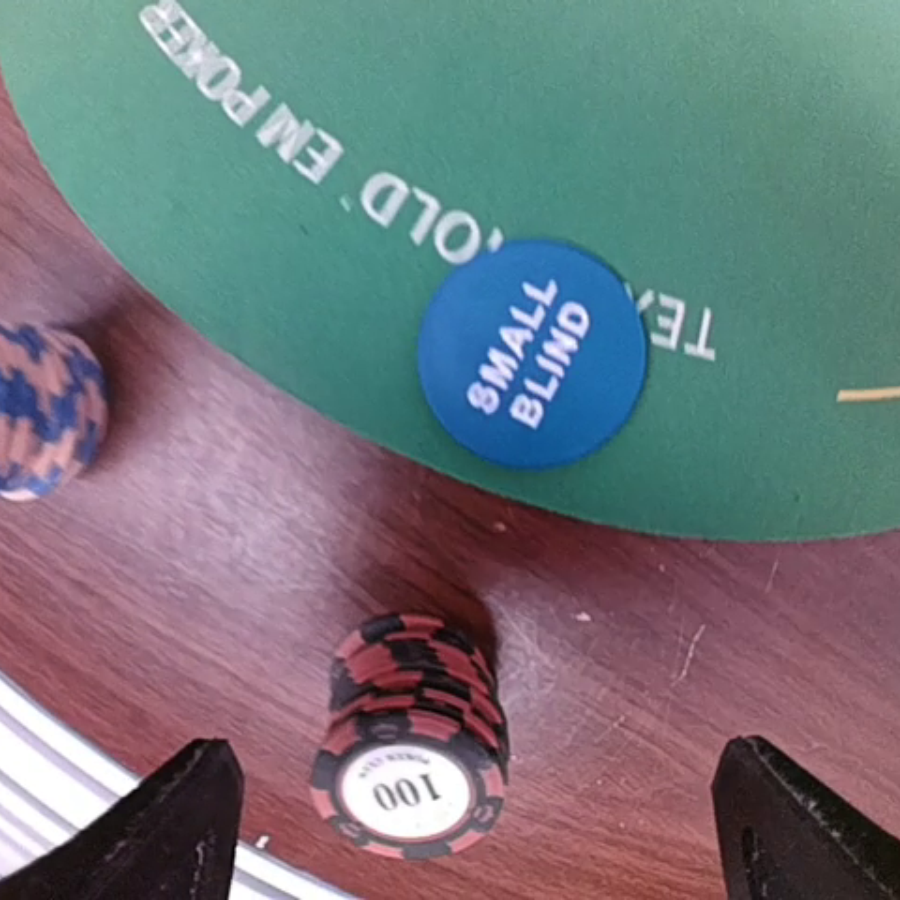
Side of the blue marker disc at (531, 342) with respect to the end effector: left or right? right
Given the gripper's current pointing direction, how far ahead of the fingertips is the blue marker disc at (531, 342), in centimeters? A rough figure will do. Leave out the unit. 7
